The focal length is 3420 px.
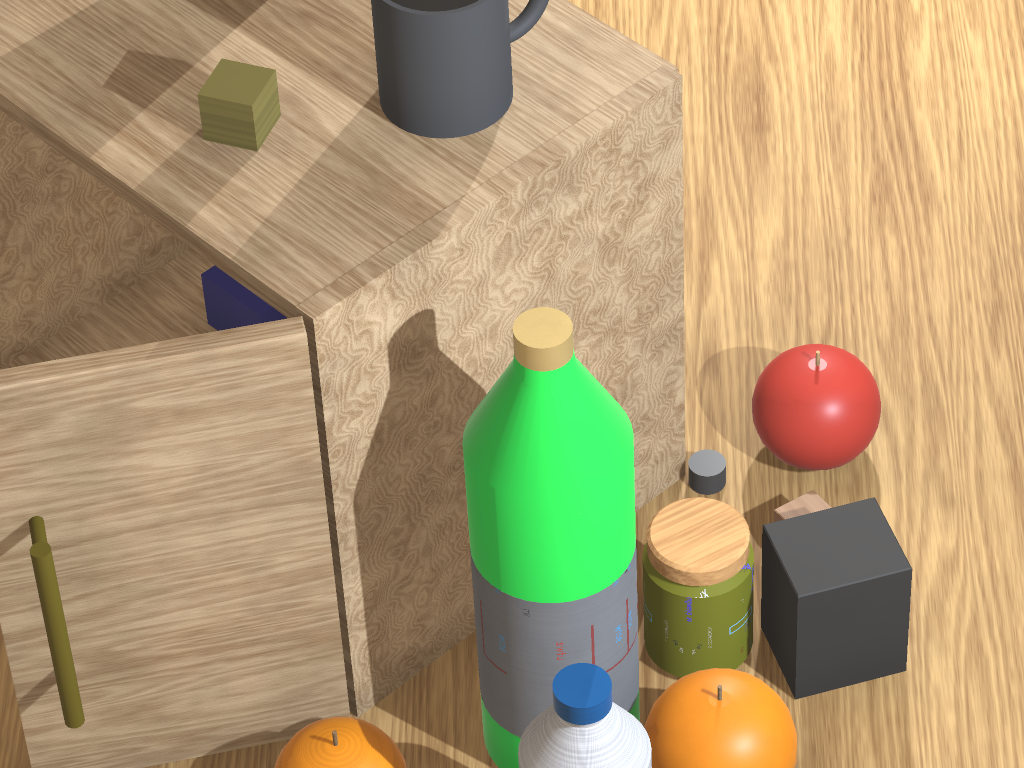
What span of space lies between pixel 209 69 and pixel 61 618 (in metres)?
0.32

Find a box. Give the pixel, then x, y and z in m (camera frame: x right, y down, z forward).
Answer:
(835, 597), at (0.178, 0.117, 1.879)

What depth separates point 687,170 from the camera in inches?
88.94

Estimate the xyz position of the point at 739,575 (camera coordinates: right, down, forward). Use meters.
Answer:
(0.126, 0.106, 1.895)

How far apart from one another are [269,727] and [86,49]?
1.277 ft

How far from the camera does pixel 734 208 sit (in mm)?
2230

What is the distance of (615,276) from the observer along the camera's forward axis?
189.6 centimetres

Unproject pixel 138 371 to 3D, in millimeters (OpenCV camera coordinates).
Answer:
(-186, -6, 1705)

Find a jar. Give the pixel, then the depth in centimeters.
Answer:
(698, 587), 188.8 centimeters

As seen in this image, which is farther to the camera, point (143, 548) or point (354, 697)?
point (354, 697)

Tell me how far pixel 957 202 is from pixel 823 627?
43.4cm

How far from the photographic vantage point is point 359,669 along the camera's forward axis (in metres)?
1.91

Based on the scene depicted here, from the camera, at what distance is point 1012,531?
201.6 cm

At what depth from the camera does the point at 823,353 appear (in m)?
2.03

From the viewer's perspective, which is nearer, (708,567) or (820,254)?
(708,567)

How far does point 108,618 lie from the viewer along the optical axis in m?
1.82

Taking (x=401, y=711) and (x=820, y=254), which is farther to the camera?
(x=820, y=254)

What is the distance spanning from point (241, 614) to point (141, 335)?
1.158 feet

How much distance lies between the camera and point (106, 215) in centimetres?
212.9
